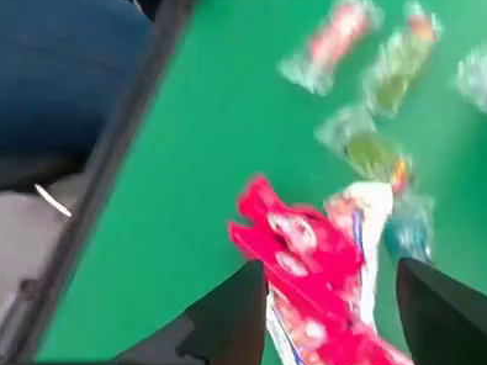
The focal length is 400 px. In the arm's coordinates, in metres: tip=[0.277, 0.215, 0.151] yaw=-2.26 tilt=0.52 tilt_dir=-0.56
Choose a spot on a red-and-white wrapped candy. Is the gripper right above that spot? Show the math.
Red-and-white wrapped candy: at (318, 279)
Where the gripper would land: (327, 281)
Offset right in the picture ≈ -0.005 m
Offset up in the picture ≈ 0.001 m
Picture right, in the arm's axes = (cos(yaw), sin(yaw)) = (cos(-2.26), sin(-2.26)) = (-0.636, -0.772)
Picture up, in the arm's axes = (-sin(yaw), cos(yaw)) = (0.772, -0.636)
Move = offset right × picture right + offset up × picture up = -0.005 × (-0.636, -0.772) + 0.001 × (0.772, -0.636) = (0.004, 0.003) m
New position = tip + move = (0.277, 0.215) + (0.004, 0.003) = (0.281, 0.218) m
Distance to move = √(0.004² + 0.003²) = 0.005 m
Lined up (within 0.02 m)? 0.005 < 0.02, so yes
